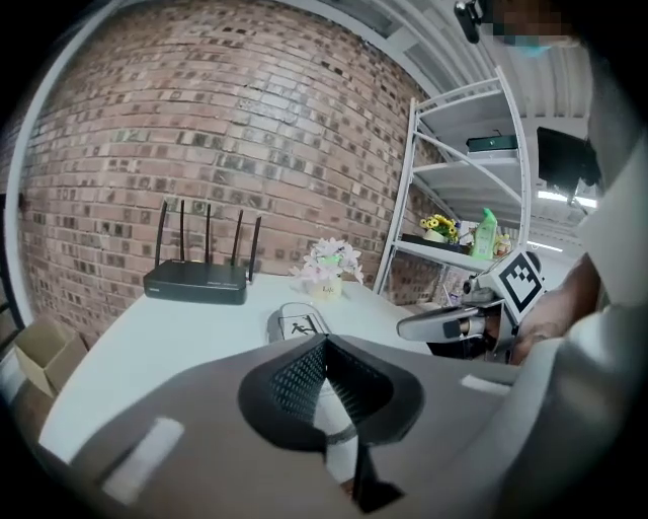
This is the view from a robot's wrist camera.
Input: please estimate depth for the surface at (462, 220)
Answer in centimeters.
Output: 112.7 centimetres
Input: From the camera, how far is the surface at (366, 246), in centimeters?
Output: 77.7 centimetres
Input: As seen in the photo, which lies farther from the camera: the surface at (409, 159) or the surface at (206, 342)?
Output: The surface at (409, 159)
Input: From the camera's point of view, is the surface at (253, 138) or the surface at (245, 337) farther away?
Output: The surface at (253, 138)
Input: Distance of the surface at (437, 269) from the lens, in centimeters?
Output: 120.6 centimetres
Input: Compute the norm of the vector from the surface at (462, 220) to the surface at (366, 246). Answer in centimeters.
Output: 118.5 centimetres
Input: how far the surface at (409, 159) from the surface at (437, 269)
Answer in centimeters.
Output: 100.7 centimetres
